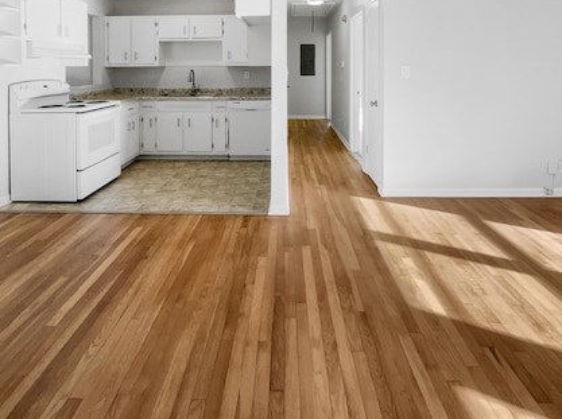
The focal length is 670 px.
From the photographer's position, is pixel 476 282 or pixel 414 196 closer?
pixel 476 282

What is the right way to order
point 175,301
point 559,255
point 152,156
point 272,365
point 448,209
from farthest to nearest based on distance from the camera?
point 152,156 > point 448,209 > point 559,255 > point 175,301 > point 272,365

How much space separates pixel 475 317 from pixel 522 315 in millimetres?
241

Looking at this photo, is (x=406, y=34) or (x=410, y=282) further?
(x=406, y=34)

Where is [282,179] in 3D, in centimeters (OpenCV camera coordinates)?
(1, -26, 586)

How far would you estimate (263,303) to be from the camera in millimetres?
3551

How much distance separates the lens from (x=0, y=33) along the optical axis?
577cm

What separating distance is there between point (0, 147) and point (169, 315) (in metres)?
3.59

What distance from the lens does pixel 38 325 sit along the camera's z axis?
10.6ft

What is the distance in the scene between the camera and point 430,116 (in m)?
6.51

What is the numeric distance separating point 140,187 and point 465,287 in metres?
4.29

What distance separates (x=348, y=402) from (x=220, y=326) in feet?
3.09

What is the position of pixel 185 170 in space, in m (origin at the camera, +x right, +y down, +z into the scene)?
(-1.22, -0.50, 8.56)

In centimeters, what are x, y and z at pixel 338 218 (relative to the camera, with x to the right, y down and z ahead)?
(49, 8, 567)

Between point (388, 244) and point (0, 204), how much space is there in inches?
142

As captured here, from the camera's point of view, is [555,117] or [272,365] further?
[555,117]

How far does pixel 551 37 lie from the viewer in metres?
6.36

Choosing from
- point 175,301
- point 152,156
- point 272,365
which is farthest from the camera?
point 152,156

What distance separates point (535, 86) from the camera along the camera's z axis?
644 centimetres

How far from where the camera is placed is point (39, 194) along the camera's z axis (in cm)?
635

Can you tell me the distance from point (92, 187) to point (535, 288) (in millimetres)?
4473

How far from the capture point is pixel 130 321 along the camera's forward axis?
3286 millimetres

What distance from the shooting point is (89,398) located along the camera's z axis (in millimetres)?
2493
